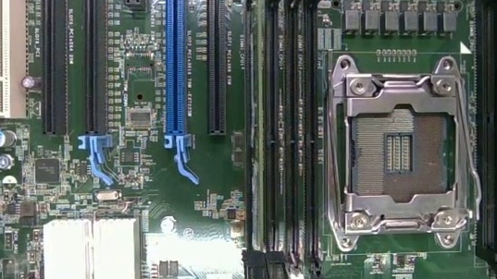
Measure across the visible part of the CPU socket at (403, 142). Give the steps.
True size ~ 8.4 cm
Edge pixels: (403, 75), (403, 233)
Apparent size = 233 - 75 = 158 px
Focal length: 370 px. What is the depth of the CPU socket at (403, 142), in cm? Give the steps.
Depth = focal length * true size / apparent size = 370 * 8.4 / 158 = 19.7 cm
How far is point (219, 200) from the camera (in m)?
0.19
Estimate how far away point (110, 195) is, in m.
0.19
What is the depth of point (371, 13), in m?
0.19
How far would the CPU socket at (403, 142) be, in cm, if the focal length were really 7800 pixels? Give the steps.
Depth = focal length * true size / apparent size = 7800 * 8.4 / 158 = 414.7 cm
